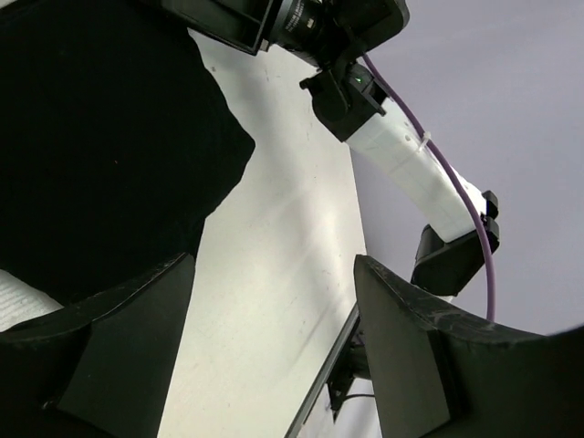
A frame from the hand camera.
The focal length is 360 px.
A string stretched from the t-shirt @ (x=92, y=136) to the surface at (x=241, y=355) would measure 28.6 centimeters.
The Euclidean distance from the surface at (x=366, y=332) to the surface at (x=26, y=155) measures 21.6 centimeters.
In the real scene, the surface at (x=120, y=349) and the surface at (x=45, y=57) are separated by 21.3 centimeters, point to point.
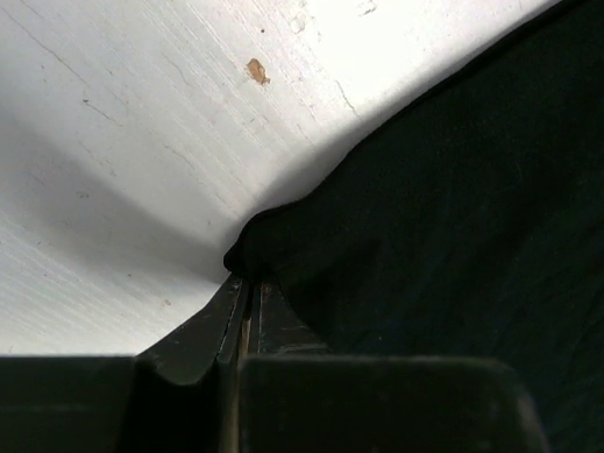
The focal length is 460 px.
A string stretched from the surface at (x=324, y=382) to the t-shirt @ (x=454, y=204) would measure 12.9 centimeters.
The Euclidean distance from the surface at (x=470, y=446) to the surface at (x=151, y=48) measures 9.7 centimeters.
In the real scene, the surface at (x=96, y=254) and the surface at (x=576, y=243) are separated by 17.6 centimeters, point to point.
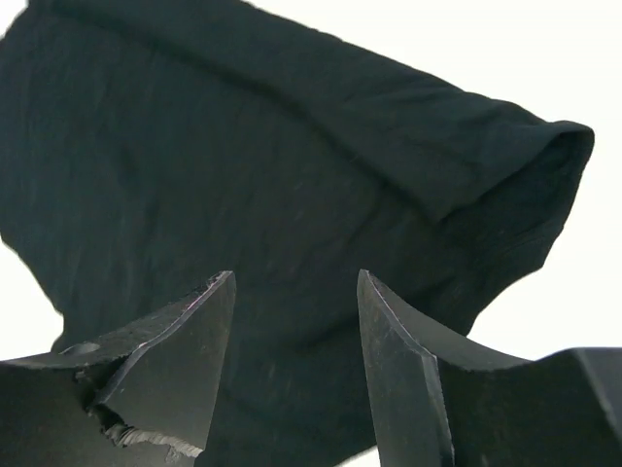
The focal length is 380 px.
A string stretched from the surface at (x=34, y=56) to the shirt @ (x=242, y=147) would measure 33.5 centimeters.
The Euclidean distance from the surface at (x=462, y=353) to the surface at (x=18, y=77) measures 60.7 centimeters.
In the real scene, the surface at (x=382, y=336) and the surface at (x=354, y=176) are separated by 23.5 centimeters, point to point.
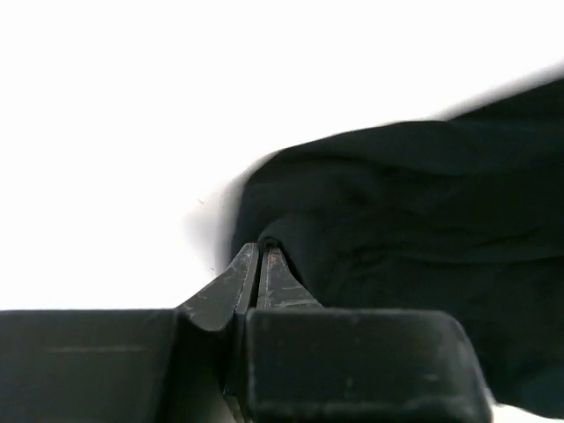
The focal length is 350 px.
A string stretched from the dark cloth @ (x=422, y=203) to the surface at (x=144, y=197) would measure 26.4 centimeters.
The Euclidean distance from the surface at (x=60, y=159) to the surface at (x=506, y=243) measures 43.8 centimeters.
In the real scene, the surface at (x=538, y=110) and the surface at (x=113, y=257) are separated by 42.9 centimeters, point to point.
